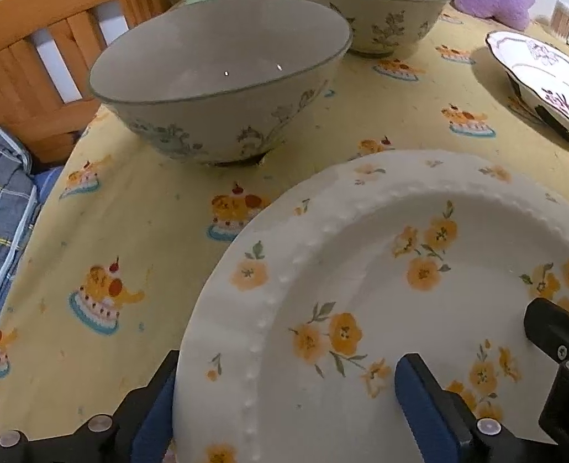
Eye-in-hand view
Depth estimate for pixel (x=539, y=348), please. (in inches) It's roughly 4.1 in from the lens.
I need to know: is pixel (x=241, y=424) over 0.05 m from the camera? Yes.
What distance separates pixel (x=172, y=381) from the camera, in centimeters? It's about 9.4 cm away.
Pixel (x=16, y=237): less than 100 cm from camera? Yes.
